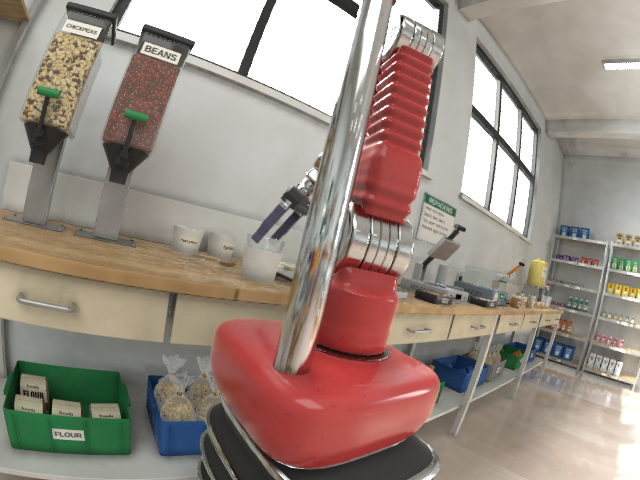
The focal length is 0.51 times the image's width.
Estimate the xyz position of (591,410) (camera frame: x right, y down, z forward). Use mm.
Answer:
(2652, 1665, 2077)

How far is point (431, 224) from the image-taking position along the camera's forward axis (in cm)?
210.7

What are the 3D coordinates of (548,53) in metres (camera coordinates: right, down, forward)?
(2.329, -1.901, 2.355)

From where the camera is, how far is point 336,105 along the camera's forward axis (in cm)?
39.2

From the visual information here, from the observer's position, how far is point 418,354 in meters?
2.268

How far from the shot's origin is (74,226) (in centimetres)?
89.9

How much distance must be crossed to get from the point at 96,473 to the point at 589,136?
5.363 m

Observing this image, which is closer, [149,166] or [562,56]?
[149,166]

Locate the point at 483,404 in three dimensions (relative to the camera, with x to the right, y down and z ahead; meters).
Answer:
(1.353, 1.362, 2.222)

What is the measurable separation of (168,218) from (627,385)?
566.9 centimetres

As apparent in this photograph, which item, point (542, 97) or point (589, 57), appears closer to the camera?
point (589, 57)

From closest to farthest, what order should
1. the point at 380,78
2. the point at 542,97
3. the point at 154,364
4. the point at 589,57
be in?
the point at 380,78 < the point at 154,364 < the point at 589,57 < the point at 542,97

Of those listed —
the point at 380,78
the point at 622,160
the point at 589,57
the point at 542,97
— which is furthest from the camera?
the point at 622,160

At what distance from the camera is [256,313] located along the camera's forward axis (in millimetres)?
767

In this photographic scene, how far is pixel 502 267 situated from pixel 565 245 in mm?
2337

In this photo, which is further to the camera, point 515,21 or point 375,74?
point 515,21

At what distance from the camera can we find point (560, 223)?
428.2cm

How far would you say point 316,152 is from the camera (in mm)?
1516

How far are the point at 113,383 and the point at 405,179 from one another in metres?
1.181

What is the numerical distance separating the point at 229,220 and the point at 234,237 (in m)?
0.122

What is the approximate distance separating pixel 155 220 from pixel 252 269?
514mm

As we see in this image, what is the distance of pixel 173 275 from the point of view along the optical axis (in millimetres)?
648

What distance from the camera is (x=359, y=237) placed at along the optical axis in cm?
48.9
